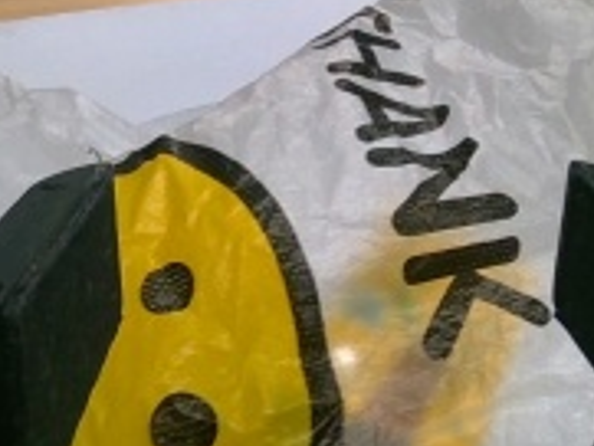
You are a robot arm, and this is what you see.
Input: Compare the depth of the spot at <434, 414> and the spot at <172, 106>. Which is farther?
Output: spot at <172, 106>
Input: Find the depth of the bag seen at <424, 352>. Answer in millimetres.
Output: 136
Input: Is the separation between the spot at <1, 257> and the camera under 170 mm?
Output: yes
Input: The spot at <536, 319> — depth? Answer in millimetres.
Output: 142
Input: how about the spot at <372, 77>, is it farther than 300 mm from the camera
Output: no
